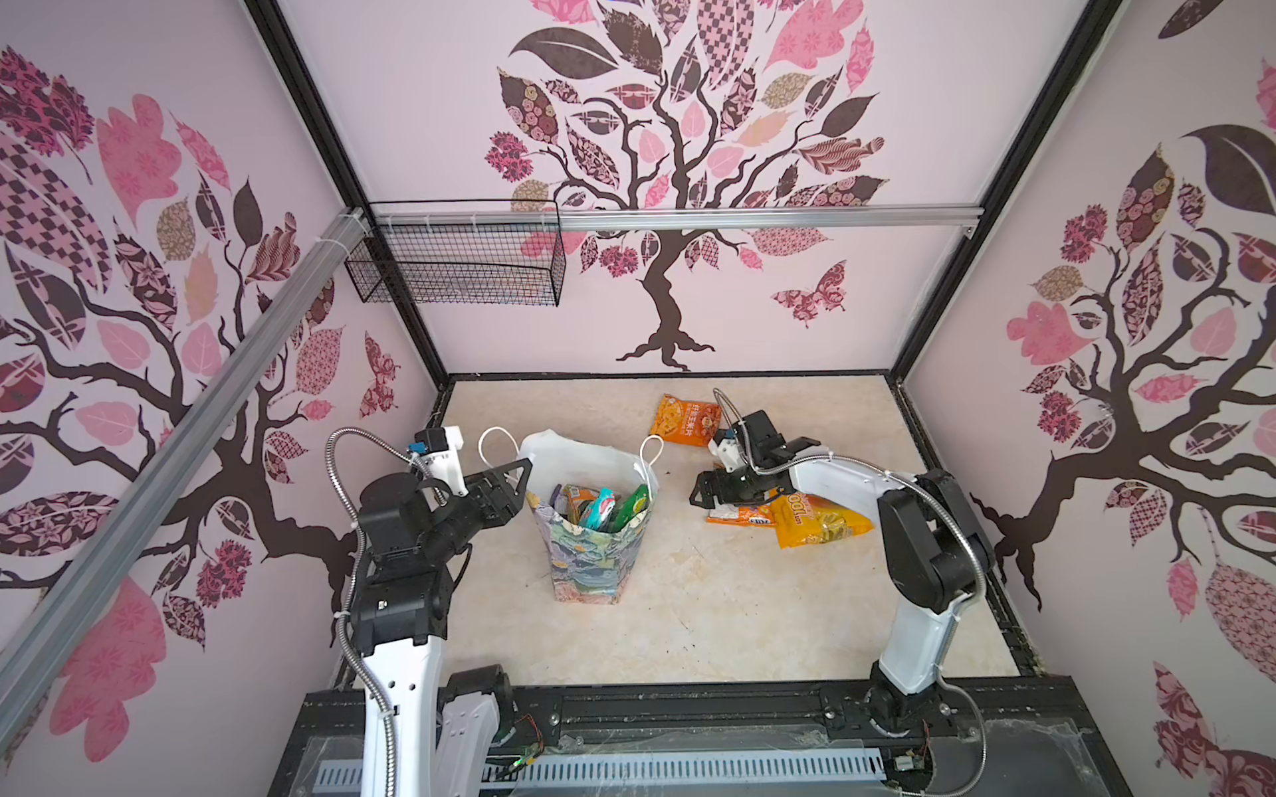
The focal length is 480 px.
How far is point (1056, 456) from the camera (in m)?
0.81
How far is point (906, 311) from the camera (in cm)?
118.1
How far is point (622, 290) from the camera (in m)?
1.09
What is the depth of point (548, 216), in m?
0.92
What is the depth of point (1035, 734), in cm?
74.3
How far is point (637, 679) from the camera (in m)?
0.80
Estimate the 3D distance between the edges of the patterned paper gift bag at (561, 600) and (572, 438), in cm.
29.5
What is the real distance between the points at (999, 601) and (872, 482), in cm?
60.5
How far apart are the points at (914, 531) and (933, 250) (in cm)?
80.4
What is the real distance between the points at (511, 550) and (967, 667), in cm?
82.8
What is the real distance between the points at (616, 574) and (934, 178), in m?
0.94
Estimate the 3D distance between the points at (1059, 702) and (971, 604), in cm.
17.3
